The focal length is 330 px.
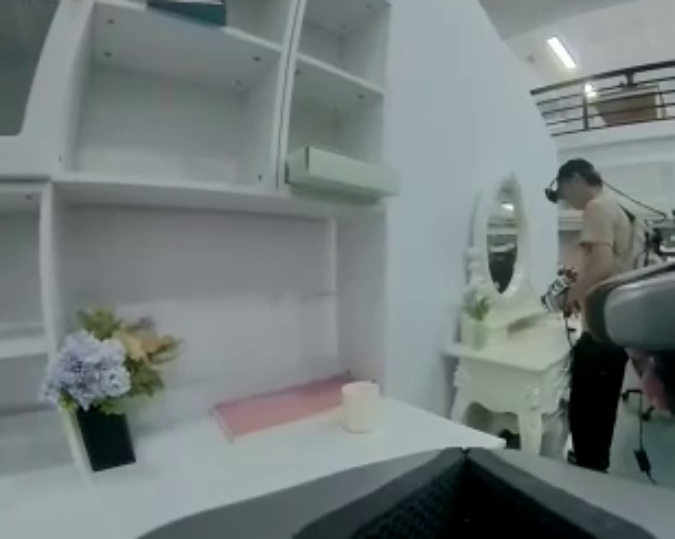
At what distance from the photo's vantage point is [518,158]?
1.665m

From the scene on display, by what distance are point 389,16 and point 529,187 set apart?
139.4 cm

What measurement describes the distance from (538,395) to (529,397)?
0.037 meters

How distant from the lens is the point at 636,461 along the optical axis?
1178mm

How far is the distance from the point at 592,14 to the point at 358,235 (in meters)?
5.179

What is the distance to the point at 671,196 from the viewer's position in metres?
2.439

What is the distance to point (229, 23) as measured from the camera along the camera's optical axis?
0.818 metres

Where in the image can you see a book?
(187,7)

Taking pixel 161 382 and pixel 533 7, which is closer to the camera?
pixel 161 382

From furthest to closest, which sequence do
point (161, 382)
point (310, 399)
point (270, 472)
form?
point (310, 399)
point (161, 382)
point (270, 472)

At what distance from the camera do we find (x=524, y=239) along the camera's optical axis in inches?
66.05

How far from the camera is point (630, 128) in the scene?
2.714 m

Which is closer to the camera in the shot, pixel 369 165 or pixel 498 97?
pixel 369 165

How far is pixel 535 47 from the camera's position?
3748 mm

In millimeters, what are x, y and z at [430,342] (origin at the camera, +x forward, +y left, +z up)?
(1299, -368, -303)

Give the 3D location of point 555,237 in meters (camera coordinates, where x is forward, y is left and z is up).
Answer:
(2.011, -1.528, 0.255)

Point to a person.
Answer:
(601, 242)

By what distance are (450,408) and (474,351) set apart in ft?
1.099

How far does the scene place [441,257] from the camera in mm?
1321

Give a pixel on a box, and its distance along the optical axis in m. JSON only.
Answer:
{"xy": [347, 171], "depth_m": 0.698}
